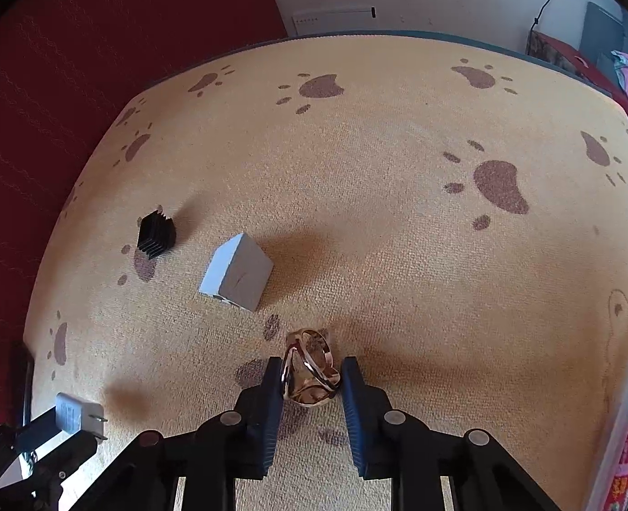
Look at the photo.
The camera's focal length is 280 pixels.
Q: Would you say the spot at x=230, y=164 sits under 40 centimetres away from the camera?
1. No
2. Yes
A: 2. Yes
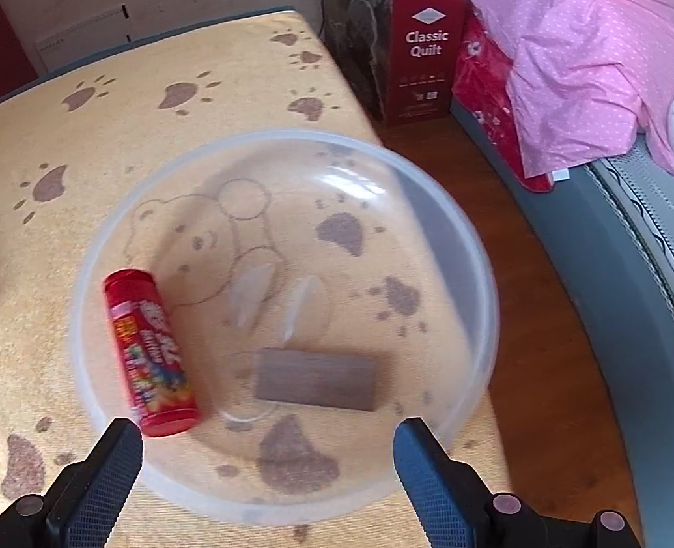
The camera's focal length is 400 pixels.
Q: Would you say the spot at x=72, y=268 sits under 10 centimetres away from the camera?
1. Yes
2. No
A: 2. No
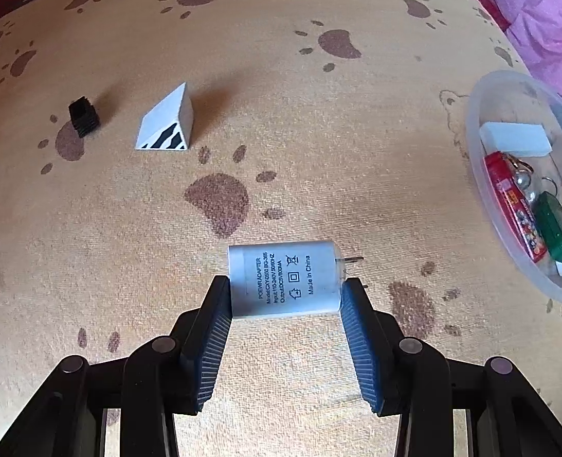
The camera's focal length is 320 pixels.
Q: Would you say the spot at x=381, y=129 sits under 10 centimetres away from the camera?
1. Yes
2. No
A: 2. No
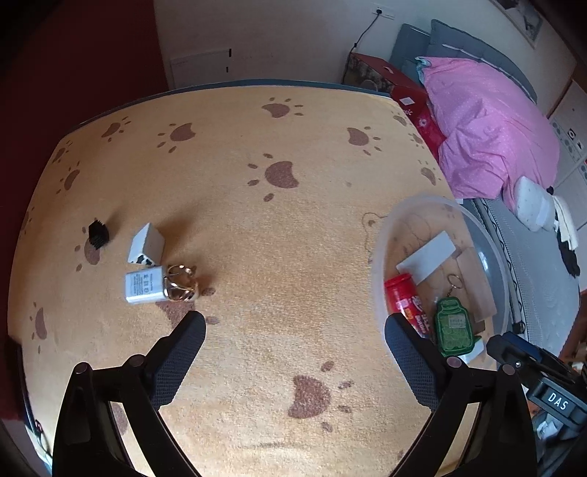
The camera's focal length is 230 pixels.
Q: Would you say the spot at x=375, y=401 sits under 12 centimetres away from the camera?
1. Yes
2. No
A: 2. No
